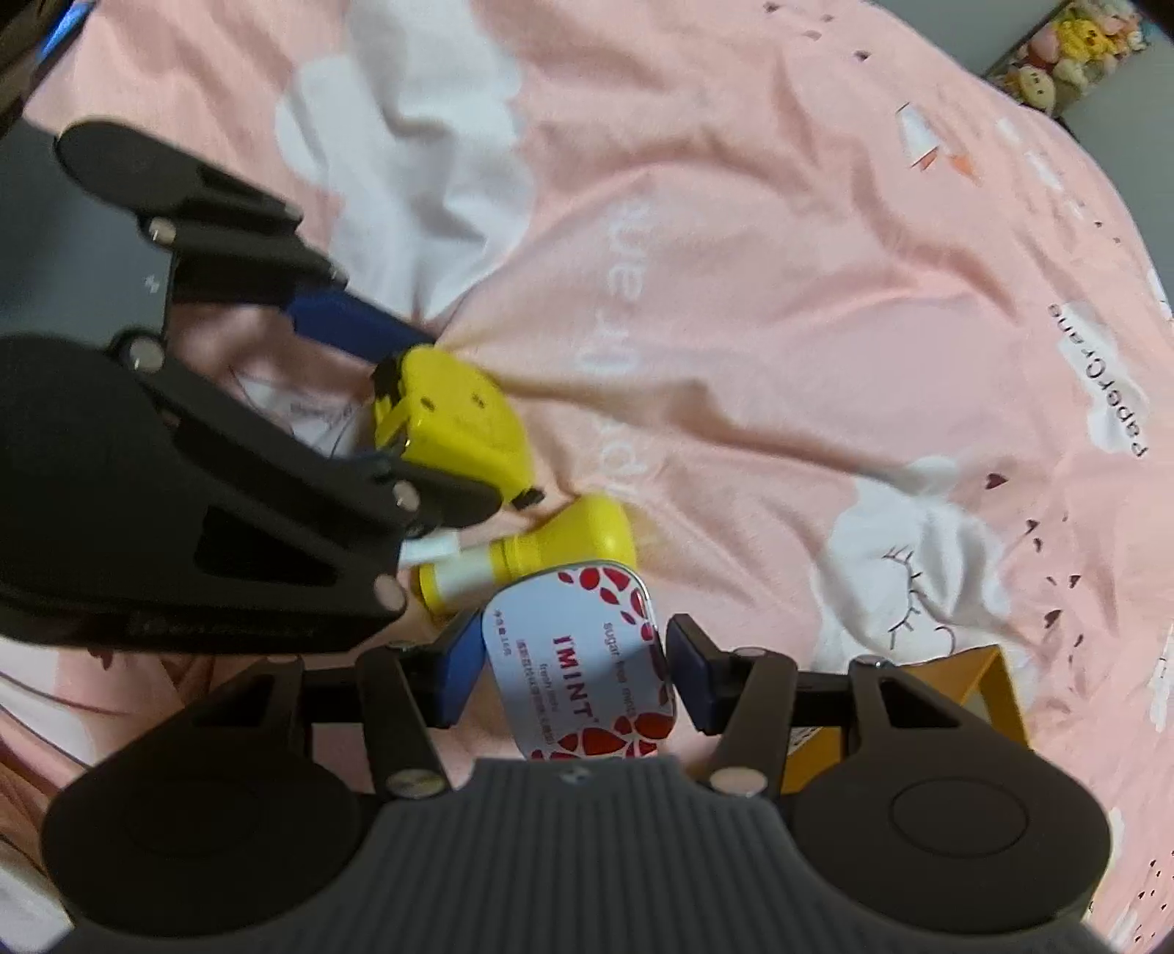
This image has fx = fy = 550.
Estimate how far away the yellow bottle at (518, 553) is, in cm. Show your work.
Real span: about 8.5 cm
Edge pixels: (418, 578), (630, 527)
Apparent span = sqrt((630 - 418)^2 + (578 - 527)^2) = 218 px
Distance from the camera = focal length * real span / apparent span = 550 * 8.5 / 218 = 21.4 cm
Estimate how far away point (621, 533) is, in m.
0.205
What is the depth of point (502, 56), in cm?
17.3
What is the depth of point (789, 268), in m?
0.238
